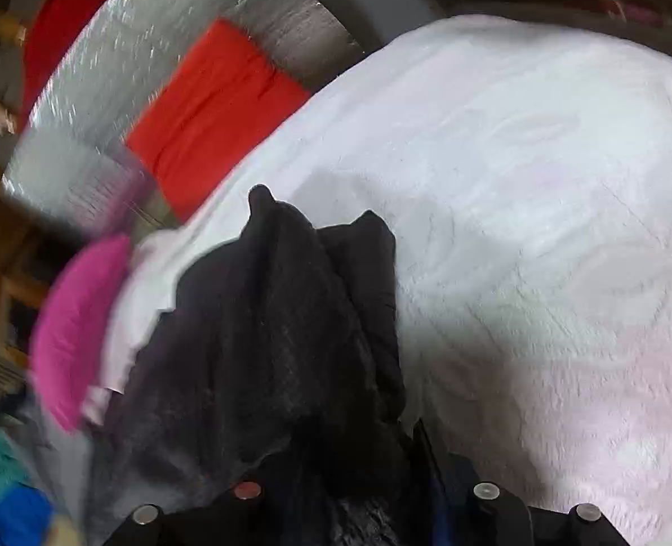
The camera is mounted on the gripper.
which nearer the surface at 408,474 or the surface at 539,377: The surface at 408,474.
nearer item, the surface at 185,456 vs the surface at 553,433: The surface at 553,433.
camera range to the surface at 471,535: 2.3 in.
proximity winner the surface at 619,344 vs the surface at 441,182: The surface at 619,344.
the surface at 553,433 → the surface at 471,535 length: 2.7 in.
